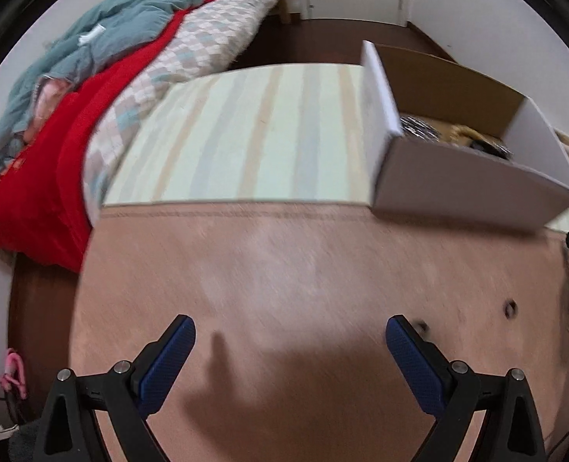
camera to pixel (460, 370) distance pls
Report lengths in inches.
2.2in
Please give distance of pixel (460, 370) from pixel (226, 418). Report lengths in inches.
5.1in
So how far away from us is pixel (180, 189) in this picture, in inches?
7.2in
